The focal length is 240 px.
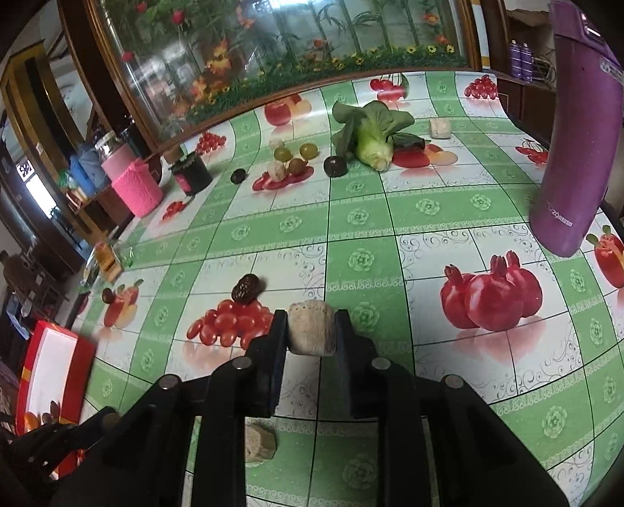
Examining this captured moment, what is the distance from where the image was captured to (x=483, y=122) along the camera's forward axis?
296 millimetres

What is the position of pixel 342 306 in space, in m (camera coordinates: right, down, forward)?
(0.021, 0.036, 0.166)

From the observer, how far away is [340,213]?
231mm

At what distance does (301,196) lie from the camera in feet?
0.890

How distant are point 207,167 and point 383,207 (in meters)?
0.385

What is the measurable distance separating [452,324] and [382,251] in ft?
0.263

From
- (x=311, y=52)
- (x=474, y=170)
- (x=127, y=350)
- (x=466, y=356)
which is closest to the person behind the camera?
(x=466, y=356)

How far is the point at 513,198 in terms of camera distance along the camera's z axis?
0.182m

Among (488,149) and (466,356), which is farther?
(488,149)

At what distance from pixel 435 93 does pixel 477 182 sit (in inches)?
9.60

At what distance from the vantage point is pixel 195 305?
0.204 meters

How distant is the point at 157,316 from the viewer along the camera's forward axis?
0.209 m

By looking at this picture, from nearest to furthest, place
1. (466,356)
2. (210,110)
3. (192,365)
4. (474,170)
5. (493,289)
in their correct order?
(466,356), (493,289), (192,365), (474,170), (210,110)

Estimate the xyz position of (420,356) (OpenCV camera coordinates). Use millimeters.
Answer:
(66, 62, 128)

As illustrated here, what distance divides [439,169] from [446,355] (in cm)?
20.7

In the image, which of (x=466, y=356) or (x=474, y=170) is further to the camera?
(x=474, y=170)

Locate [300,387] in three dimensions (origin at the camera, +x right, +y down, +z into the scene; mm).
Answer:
(-7, 83, 136)

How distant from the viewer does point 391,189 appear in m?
0.237

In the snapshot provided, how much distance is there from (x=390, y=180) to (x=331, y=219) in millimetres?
83

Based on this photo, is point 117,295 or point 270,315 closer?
point 270,315

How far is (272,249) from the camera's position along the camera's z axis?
22.5cm

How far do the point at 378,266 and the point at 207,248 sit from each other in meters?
0.184

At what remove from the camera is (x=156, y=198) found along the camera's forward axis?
0.400 meters
